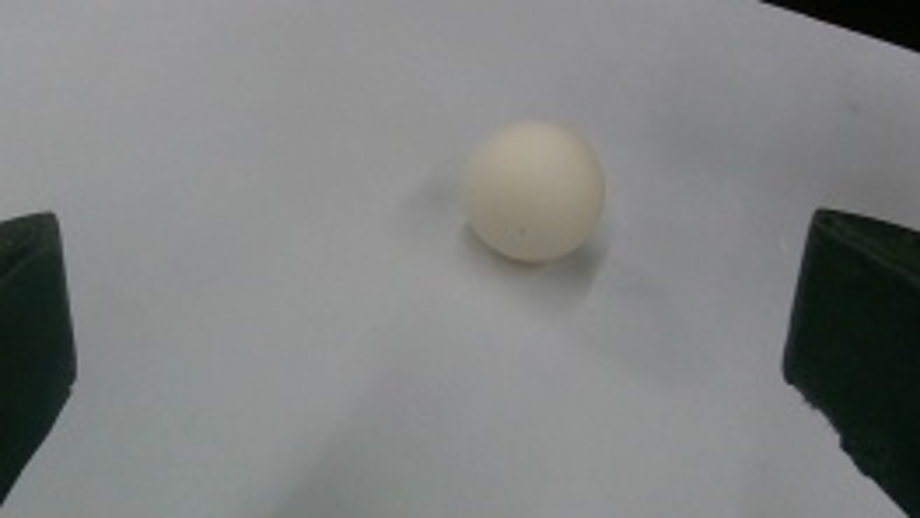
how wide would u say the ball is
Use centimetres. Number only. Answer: 3.9
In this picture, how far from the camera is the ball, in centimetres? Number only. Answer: 20.6
